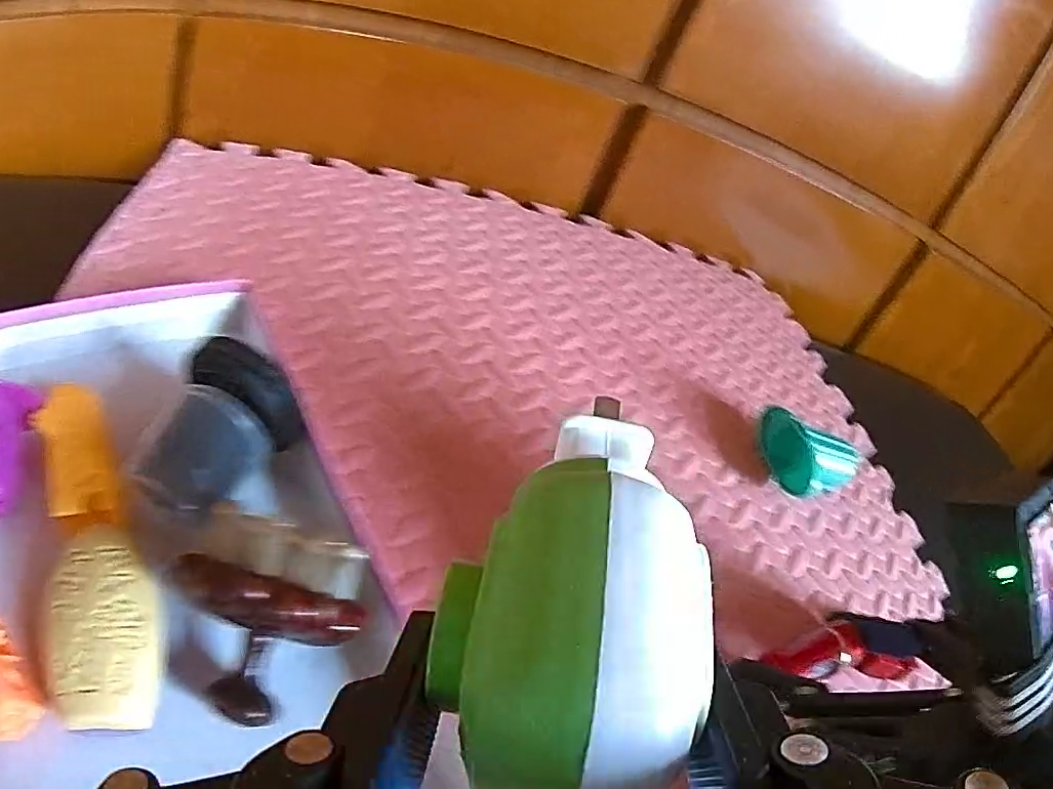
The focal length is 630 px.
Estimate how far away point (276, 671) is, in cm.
19.4
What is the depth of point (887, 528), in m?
0.407
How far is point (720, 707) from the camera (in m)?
0.088
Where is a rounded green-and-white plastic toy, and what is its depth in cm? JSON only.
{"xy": [571, 650], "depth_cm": 8.4}
